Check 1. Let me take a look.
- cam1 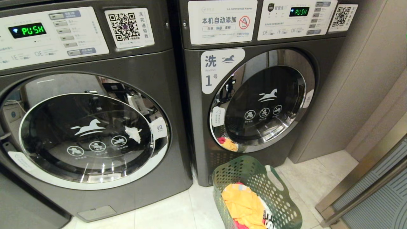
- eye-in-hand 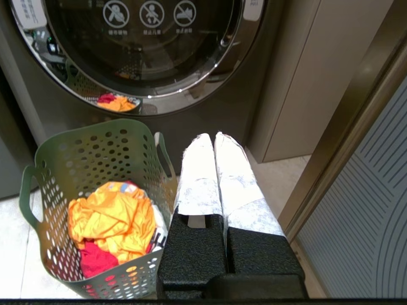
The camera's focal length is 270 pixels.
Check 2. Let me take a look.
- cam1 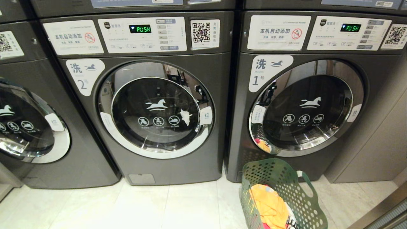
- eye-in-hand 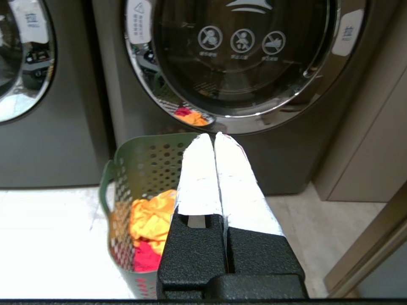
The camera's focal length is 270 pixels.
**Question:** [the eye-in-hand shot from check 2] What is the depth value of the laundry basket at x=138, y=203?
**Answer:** 77.6 centimeters

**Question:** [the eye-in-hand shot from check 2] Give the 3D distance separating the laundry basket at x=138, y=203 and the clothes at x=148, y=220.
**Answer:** 8.3 centimeters

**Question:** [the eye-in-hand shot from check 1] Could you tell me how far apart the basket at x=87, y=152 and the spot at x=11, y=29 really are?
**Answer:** 31.2 centimeters

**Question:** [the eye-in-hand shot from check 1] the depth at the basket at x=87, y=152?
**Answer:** 69.0 centimeters

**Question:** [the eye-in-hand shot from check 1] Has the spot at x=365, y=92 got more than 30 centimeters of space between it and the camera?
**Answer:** yes

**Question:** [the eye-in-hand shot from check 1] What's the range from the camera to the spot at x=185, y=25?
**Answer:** 58.8 centimeters

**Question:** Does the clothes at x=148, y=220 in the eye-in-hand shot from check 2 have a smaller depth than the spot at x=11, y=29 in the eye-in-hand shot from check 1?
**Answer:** no

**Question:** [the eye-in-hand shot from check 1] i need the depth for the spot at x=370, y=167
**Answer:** 45.2 centimeters

